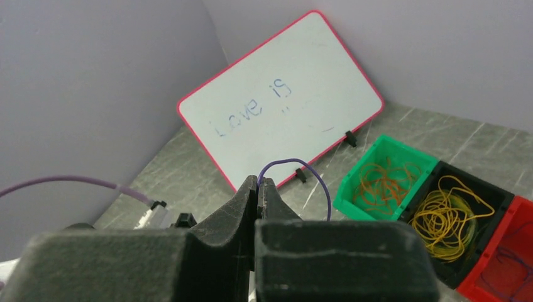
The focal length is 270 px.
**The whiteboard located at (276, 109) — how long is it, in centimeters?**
41.6 centimeters

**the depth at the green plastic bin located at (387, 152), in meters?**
0.586 meters

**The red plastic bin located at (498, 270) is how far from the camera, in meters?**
0.449 meters

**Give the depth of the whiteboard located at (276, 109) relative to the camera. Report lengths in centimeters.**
64.6 centimeters

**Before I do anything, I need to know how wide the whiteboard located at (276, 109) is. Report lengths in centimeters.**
29.6 centimeters

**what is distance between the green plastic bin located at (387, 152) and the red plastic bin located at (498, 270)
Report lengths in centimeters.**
27.1 centimeters

